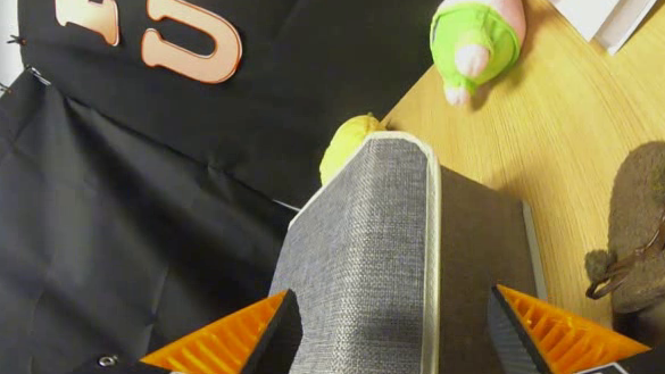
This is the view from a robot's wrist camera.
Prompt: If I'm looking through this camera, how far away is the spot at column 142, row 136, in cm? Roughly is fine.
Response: The depth is 118 cm.

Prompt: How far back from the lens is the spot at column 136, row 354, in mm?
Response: Somewhere near 904 mm.

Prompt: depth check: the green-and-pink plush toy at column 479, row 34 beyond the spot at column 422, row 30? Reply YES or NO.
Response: NO

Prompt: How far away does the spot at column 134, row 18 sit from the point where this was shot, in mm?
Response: Close to 817 mm.

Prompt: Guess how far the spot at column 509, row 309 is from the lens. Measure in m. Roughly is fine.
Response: Roughly 0.12 m from the viewpoint.

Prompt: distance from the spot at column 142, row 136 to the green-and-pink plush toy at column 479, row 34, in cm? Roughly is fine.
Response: Just about 118 cm.

